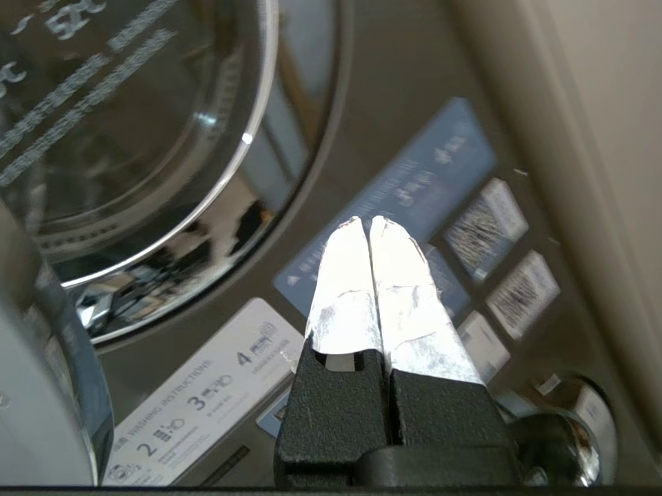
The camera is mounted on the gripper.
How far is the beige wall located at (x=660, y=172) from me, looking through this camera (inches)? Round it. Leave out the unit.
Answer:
28
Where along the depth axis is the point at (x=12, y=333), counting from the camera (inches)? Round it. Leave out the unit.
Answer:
6
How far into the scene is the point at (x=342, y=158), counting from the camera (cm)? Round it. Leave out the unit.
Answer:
45
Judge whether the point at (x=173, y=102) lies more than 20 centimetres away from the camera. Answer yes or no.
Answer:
Yes
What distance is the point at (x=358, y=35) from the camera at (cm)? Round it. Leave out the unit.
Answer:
43
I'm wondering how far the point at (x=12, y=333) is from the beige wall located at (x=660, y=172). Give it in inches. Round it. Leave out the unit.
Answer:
33
